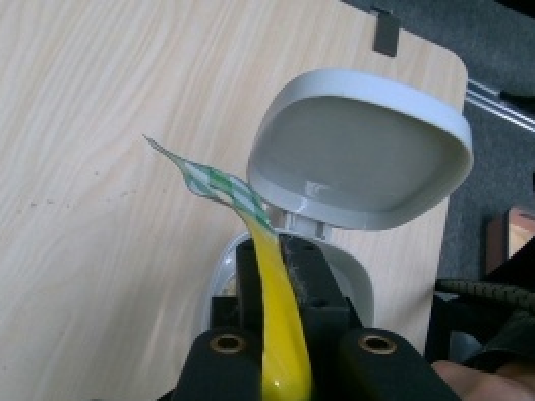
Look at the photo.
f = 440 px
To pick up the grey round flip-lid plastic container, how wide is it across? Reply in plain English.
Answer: The breadth of the grey round flip-lid plastic container is about 74 mm.
